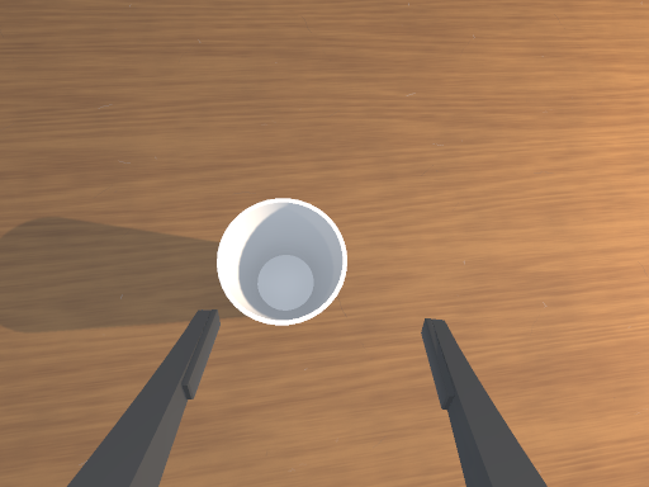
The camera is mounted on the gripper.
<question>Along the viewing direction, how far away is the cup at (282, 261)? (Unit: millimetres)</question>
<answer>The depth is 330 mm.</answer>
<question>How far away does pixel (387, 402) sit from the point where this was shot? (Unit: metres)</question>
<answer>It's roughly 0.311 m from the lens.</answer>
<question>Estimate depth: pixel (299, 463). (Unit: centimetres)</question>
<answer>Roughly 29.2 cm from the viewpoint.</answer>
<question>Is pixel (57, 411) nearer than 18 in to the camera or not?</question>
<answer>Yes</answer>
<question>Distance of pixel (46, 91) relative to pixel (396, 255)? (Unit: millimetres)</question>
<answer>I'd say 398 mm.</answer>
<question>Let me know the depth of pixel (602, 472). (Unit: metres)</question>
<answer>The camera is 0.313 m from pixel (602, 472).</answer>
